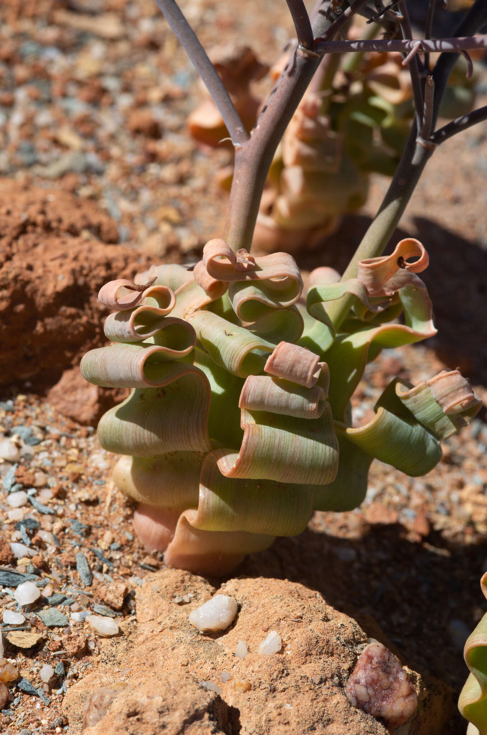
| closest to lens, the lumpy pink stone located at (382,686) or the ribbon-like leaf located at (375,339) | lumpy pink stone |
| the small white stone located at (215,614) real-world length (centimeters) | 1.4 |
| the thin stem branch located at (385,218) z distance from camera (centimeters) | 28.5 |
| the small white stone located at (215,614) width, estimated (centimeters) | 0.9 |
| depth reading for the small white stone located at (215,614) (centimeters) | 26.5 |
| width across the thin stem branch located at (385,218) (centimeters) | 0.7 |
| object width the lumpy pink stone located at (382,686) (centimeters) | 2.2 |
